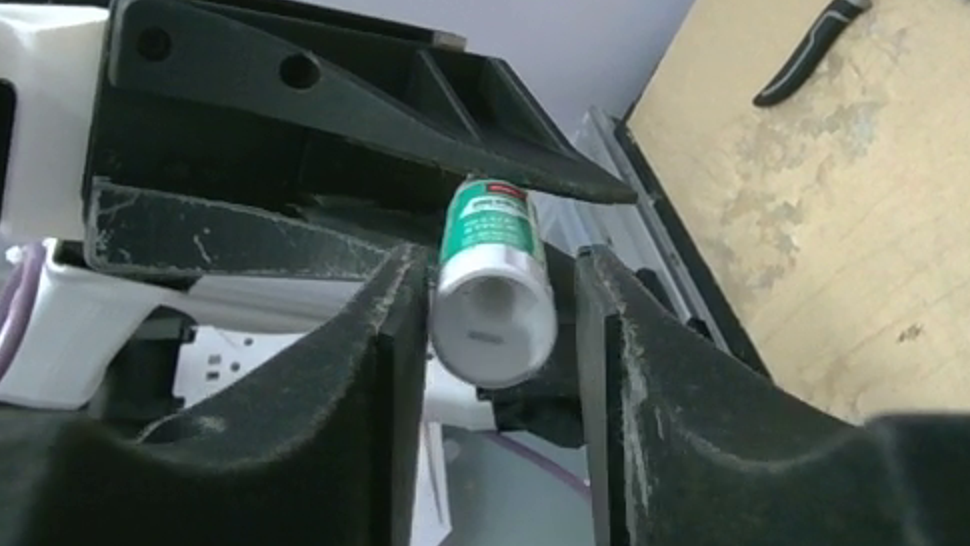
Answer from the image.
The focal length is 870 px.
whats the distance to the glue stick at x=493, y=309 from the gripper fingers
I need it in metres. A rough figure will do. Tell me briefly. Right now, the glue stick at x=493, y=309 is 0.01 metres from the gripper tips.
